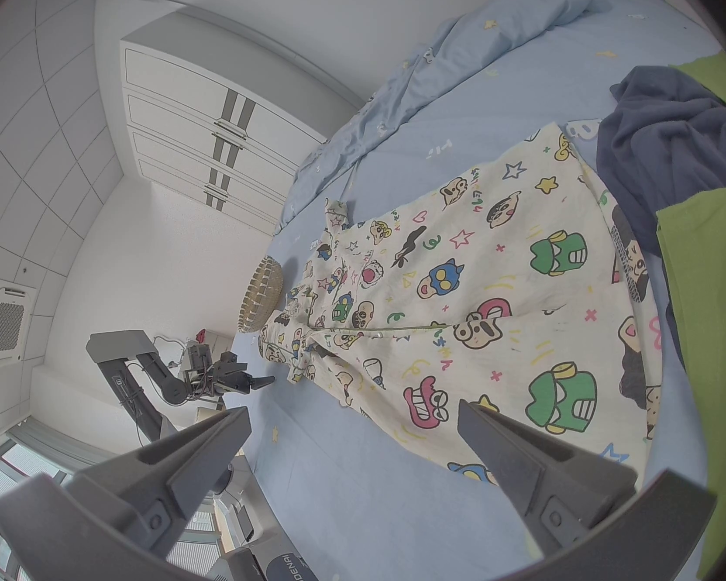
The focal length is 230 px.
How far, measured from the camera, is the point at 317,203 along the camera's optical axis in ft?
2.630

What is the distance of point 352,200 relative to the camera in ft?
1.758

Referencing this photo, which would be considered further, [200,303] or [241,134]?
[200,303]

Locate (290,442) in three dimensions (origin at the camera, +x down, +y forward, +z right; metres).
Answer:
(0.265, 0.332, -0.124)

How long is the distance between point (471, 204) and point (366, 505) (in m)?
0.356

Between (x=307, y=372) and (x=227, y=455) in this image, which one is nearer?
(x=227, y=455)

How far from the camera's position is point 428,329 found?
219 mm

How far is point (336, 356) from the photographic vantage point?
12.47 inches

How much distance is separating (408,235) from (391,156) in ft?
0.893

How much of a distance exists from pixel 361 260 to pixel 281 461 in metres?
0.387

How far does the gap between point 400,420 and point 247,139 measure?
5.585ft

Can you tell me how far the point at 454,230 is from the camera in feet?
0.819

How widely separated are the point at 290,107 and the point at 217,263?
2.016 m

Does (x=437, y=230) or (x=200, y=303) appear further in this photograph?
(x=200, y=303)

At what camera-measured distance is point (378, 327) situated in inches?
11.05

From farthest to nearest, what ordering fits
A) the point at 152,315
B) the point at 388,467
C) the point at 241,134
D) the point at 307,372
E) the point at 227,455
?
the point at 152,315, the point at 241,134, the point at 307,372, the point at 388,467, the point at 227,455

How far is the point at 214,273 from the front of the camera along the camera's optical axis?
240.5 cm

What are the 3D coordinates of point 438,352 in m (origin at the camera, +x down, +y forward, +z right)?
(0.056, 0.197, 0.069)

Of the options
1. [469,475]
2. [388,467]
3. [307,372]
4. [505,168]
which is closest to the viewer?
[469,475]

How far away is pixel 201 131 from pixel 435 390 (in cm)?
190.4

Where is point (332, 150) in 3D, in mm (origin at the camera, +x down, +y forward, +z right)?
(-518, 755, -106)

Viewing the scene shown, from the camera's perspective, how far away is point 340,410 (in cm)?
27.7

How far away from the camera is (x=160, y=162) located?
1.386 metres
